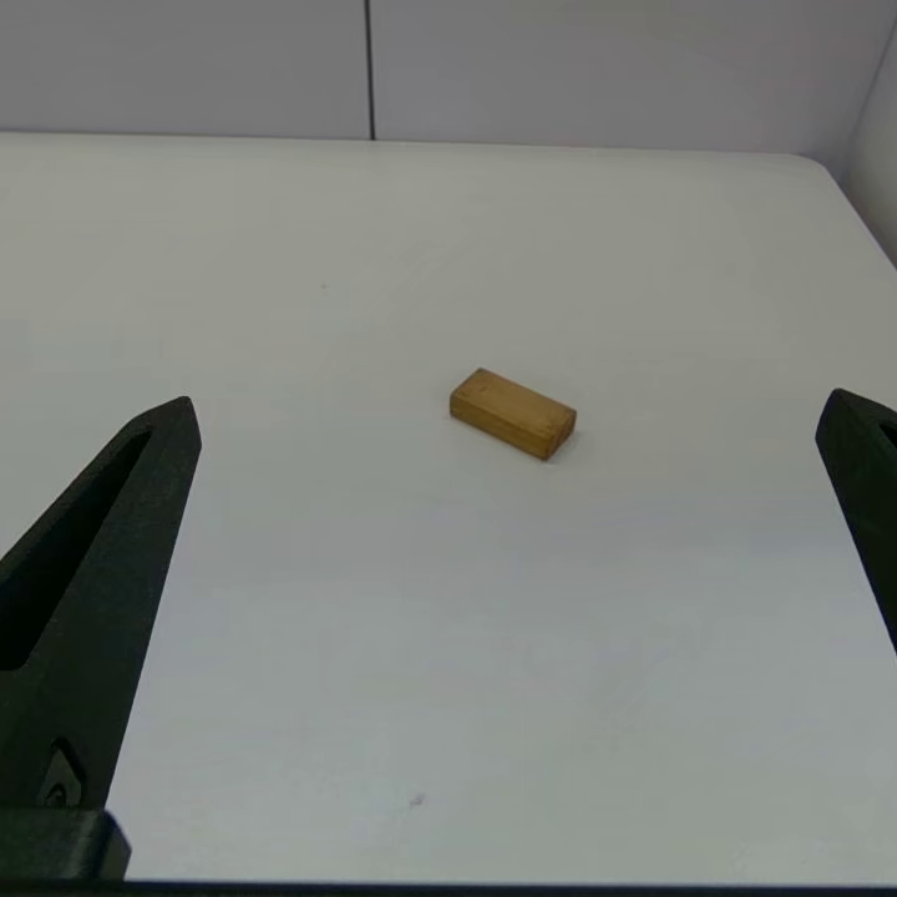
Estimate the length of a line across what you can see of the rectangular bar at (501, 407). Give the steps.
Physical size ≈ 6.2 cm
Endpoints: (458, 386), (567, 439)
Size in the image = sqrt((567 - 458)^2 + (439 - 386)^2) = 121 px
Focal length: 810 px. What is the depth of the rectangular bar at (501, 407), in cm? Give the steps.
Depth = focal length * physical size / size in the image = 810 * 6.2 / 121 = 41.5 cm
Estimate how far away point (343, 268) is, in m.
0.528
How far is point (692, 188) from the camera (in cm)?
61.6
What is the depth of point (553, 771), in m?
0.285
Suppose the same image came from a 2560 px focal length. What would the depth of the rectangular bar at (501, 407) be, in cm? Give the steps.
Depth = focal length * physical size / size in the image = 2560 * 6.2 / 121 = 131.2 cm
